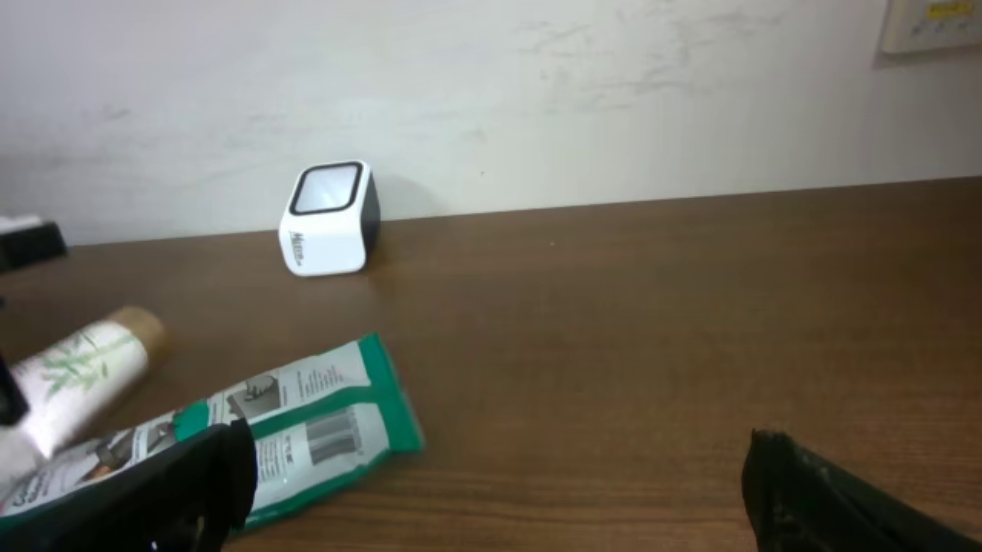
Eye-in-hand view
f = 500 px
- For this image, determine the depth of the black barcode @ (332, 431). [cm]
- 31.5 cm
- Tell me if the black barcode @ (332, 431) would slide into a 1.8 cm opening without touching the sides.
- nope
